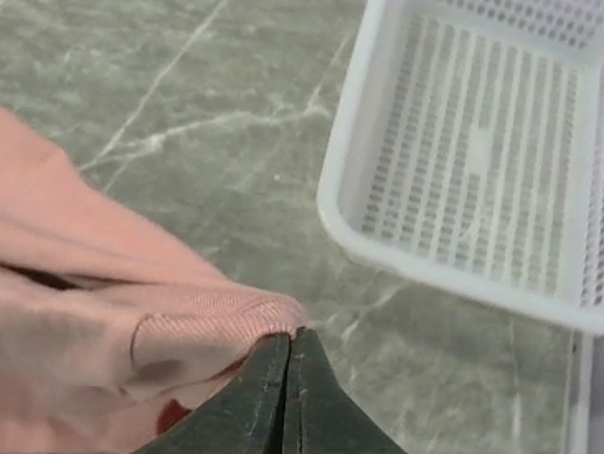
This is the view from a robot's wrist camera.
> Estimate the true distance between pixel (324, 324) and pixel (27, 27).
350 mm
> Which one's further back, pixel (415, 33) or pixel (228, 439)?
Pixel (415, 33)
> i need the depth for pixel (583, 7)
592 mm
> If you measured from the camera, would pixel (342, 111) or pixel (540, 278) be closer?
Pixel (342, 111)
> Depth to pixel (324, 324), please.
488 mm
> Pixel (540, 278) and pixel (415, 33): distance?
253 mm
> Tell me how far into the scene pixel (27, 27) sits, measured from the camera.
553 mm
